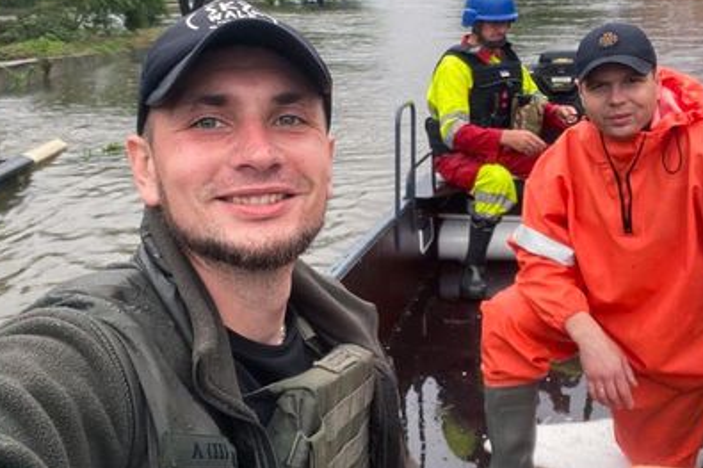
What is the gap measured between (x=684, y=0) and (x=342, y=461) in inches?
1854

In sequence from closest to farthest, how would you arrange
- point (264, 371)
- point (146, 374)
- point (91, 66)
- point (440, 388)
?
1. point (146, 374)
2. point (264, 371)
3. point (440, 388)
4. point (91, 66)

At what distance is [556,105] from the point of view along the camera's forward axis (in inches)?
201

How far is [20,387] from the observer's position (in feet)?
3.02

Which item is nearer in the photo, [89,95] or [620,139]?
[620,139]

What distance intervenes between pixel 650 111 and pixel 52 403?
2.02m

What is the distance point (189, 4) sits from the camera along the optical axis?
124 feet

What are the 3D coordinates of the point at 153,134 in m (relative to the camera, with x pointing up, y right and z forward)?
(0.17, -0.33, 1.35)

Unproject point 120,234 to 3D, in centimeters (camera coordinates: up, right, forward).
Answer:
(1, -219, 777)

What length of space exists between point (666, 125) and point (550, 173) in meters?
0.41

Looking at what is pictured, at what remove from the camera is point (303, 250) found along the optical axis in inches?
52.8

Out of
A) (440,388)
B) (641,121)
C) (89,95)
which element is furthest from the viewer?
(89,95)

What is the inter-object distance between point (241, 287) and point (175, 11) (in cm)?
4188

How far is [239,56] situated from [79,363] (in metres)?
0.57

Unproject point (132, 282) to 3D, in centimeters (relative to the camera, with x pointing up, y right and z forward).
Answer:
(-7, -33, 123)

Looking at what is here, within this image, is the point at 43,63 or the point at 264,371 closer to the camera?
the point at 264,371

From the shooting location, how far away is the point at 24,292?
251 inches

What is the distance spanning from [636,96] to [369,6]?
53.8 meters

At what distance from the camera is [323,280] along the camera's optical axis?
1594mm

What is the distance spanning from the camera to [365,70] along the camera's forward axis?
1985cm

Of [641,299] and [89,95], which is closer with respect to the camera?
[641,299]

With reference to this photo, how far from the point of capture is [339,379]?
4.39ft

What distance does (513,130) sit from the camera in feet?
15.0
